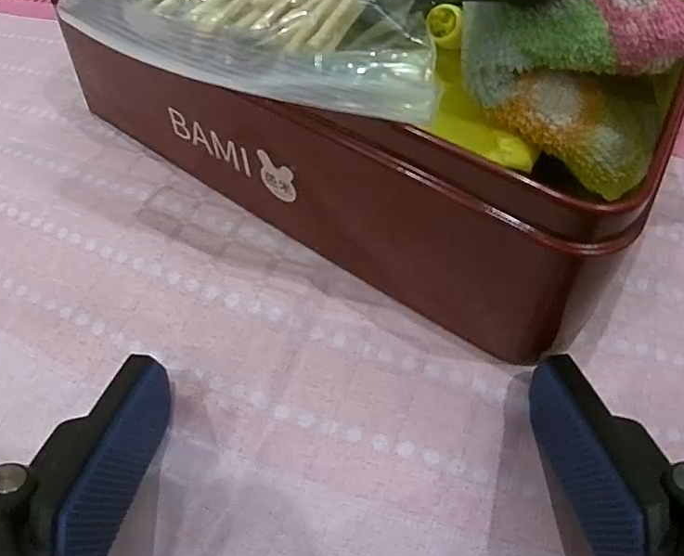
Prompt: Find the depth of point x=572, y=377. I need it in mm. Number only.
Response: 99

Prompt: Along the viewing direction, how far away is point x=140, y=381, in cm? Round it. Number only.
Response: 10

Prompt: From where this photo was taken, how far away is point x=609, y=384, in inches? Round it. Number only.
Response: 5

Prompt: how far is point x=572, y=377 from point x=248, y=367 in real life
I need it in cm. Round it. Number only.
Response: 7

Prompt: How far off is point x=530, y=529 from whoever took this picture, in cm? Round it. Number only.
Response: 10

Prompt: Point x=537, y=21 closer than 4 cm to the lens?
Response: no

